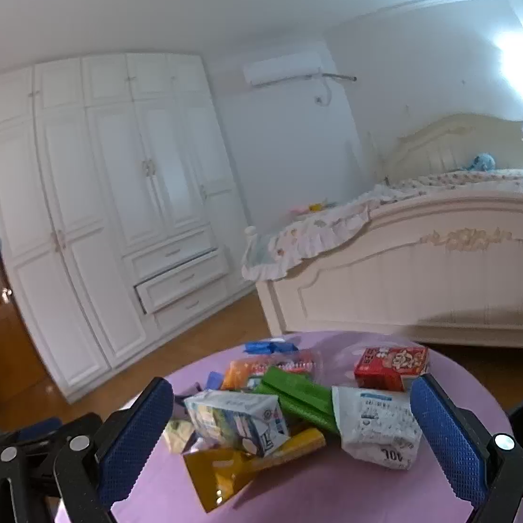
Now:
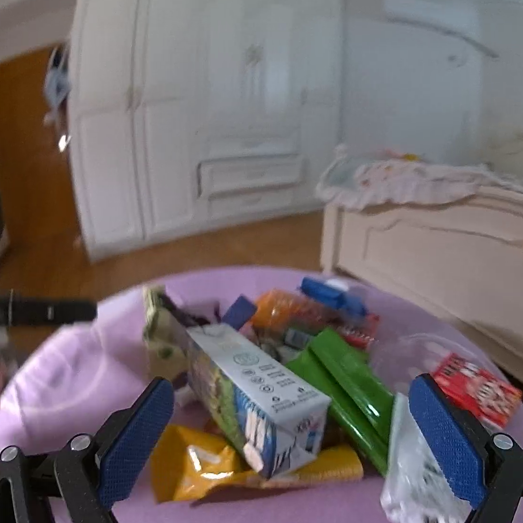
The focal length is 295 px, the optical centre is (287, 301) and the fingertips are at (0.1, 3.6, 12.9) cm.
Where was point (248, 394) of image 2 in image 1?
[231, 409]
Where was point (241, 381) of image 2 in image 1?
[225, 406]
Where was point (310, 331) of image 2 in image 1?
[263, 375]
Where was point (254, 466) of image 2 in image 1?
[252, 452]
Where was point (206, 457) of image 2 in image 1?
[224, 464]
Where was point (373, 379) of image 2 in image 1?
[313, 385]
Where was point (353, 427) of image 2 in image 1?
[309, 415]
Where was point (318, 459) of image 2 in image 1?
[291, 438]
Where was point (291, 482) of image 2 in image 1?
[280, 457]
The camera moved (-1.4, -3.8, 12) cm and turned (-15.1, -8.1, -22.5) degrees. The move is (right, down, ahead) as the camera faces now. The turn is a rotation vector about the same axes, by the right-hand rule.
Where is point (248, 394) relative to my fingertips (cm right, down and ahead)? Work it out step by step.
In image 1: (231, 409)
Lens distortion: small
With the camera's turn undone = (231, 409) rotated by (15.1, 8.1, 22.5) degrees = (254, 308)
Shift in y = 308 - 394 = -86 px
Pixels from centre = 308 - 301 = 7 px
Depth = (focal length * move down - pixels from centre * move ahead) / shift = (295 * (-3.8) - 7 * 12) / (-86) = (-1121 - 84) / (-86) = -1205 / (-86) = 14.0 cm
Right of the camera: about -1.9 cm
Down from the camera: about 4.6 cm
From the fingertips = (right, down, depth) - fingertips = (-1.9, 4.6, 14.0) - (0.1, 3.6, 12.9) = (-2.0, 1.0, 1.1) cm
Would closing now pinch that exact spot? maybe
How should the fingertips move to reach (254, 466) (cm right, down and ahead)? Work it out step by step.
In image 1: (252, 452)
Lens distortion: noticeable, but triangulation still works here
With the camera's turn undone = (252, 452) rotated by (15.1, 8.1, 22.5) degrees = (259, 350)
Shift in y = 350 - 466 = -116 px
Pixels from centre = 350 - 301 = 49 px
Depth = (focal length * move down - pixels from centre * move ahead) / shift = (295 * (-3.8) - 49 * 12) / (-116) = (-1121 - 588) / (-116) = -1709 / (-116) = 14.7 cm
Right of the camera: about -1.9 cm
Down from the camera: about 9.3 cm
From the fingertips = (right, down, depth) - fingertips = (-1.9, 9.3, 14.7) - (0.1, 3.6, 12.9) = (-2.0, 5.7, 1.8) cm
Would closing now pinch that exact spot? no
